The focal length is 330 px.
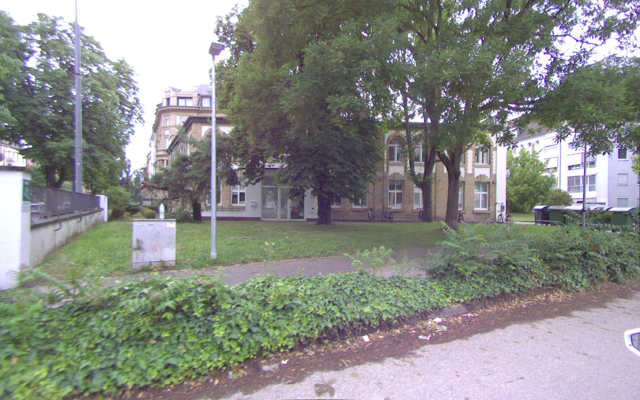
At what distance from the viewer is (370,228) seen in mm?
13851

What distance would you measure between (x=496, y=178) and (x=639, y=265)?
2106 cm

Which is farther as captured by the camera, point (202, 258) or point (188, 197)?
point (188, 197)

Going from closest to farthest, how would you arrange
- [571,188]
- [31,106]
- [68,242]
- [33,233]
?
[33,233], [68,242], [31,106], [571,188]

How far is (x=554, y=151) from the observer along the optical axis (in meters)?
50.1

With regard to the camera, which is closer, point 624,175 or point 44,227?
point 44,227

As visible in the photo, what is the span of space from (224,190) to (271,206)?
3.92 m

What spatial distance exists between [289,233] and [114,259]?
6.34 m

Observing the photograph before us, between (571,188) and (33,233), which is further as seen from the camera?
(571,188)

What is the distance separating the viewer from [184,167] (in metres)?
20.1

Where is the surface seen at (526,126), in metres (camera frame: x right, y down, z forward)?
(9.32, -3.32, 14.97)

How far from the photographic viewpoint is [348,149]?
1393 cm

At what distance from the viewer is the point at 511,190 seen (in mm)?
38571

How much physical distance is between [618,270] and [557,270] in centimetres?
204

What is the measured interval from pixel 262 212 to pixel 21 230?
2083 cm

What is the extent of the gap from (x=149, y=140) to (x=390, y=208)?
240 feet

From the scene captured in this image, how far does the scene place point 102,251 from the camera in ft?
25.7

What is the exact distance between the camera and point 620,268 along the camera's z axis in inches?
274

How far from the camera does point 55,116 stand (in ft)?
73.8

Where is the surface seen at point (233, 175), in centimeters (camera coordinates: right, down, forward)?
(-596, -171, 2207)

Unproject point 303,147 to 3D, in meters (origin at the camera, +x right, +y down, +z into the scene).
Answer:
(-0.75, -2.09, 12.92)

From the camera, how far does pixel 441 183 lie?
26715 millimetres

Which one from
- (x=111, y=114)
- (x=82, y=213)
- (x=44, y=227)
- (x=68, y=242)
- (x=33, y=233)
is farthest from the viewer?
(x=111, y=114)
